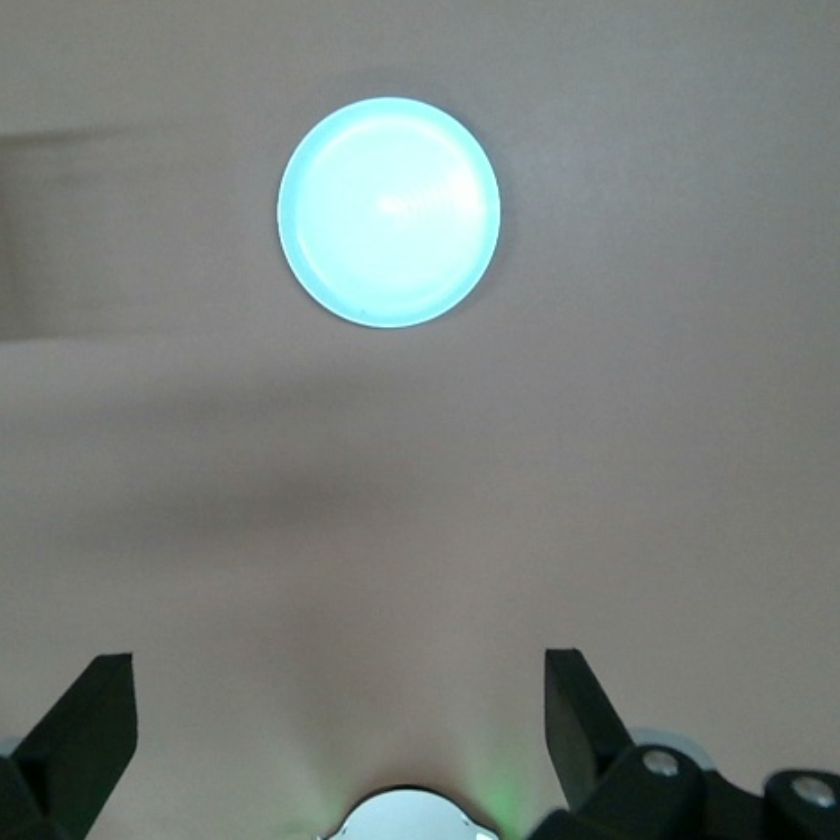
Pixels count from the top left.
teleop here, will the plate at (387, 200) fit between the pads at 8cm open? no
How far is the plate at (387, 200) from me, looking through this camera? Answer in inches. 23.3in
